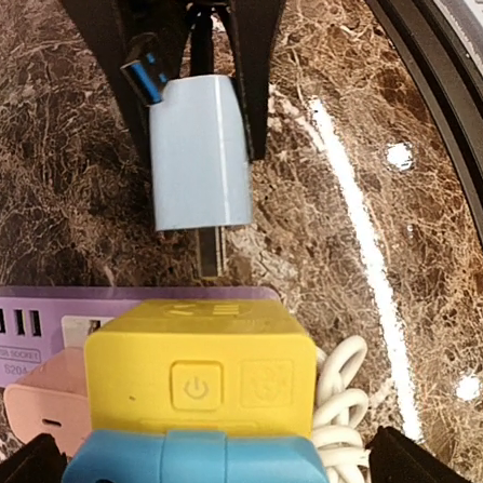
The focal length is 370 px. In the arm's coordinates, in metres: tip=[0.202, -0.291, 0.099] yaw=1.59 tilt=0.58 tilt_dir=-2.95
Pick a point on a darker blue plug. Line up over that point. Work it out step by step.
Darker blue plug: pixel (195, 475)
Going straight down, the gripper lands at: (218, 457)
Offset right in the image ≈ -0.002 m
Offset up in the image ≈ 0.004 m
Image right, in the arm's axes = (cos(yaw), sin(yaw)) = (cos(1.59), sin(1.59)) = (-0.019, 1.000)
Image up, in the arm's axes = (-sin(yaw), cos(yaw)) = (-1.000, -0.019)
Move = offset right · image right + offset up · image up = -0.002 · (-0.019, 1.000) + 0.004 · (-1.000, -0.019) = (-0.004, -0.002) m
Goal = tip + move = (0.202, -0.291) + (-0.004, -0.002) = (0.198, -0.293) m
Length of the move = √((-0.004)² + (-0.002)²) = 0.004 m
Lined up already (within 0.02 m)? 0.004 < 0.02, so yes
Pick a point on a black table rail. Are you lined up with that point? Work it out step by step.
Black table rail: pixel (478, 216)
Going straight down, the gripper lands at: (218, 457)
Offset right in the image ≈ 0.143 m
Offset up in the image ≈ 0.087 m
Image right, in the arm's axes = (cos(yaw), sin(yaw)) = (cos(1.59), sin(1.59)) = (-0.019, 1.000)
Image up, in the arm's axes = (-sin(yaw), cos(yaw)) = (-1.000, -0.019)
Move = offset right · image right + offset up · image up = 0.143 · (-0.019, 1.000) + 0.087 · (-1.000, -0.019) = (-0.090, 0.141) m
Goal = tip + move = (0.202, -0.291) + (-0.090, 0.141) = (0.112, -0.150) m
Length of the move = √((-0.090)² + 0.141²) = 0.167 m
Lined up (within 0.02 m)? 0.167 ≥ 0.02, so no
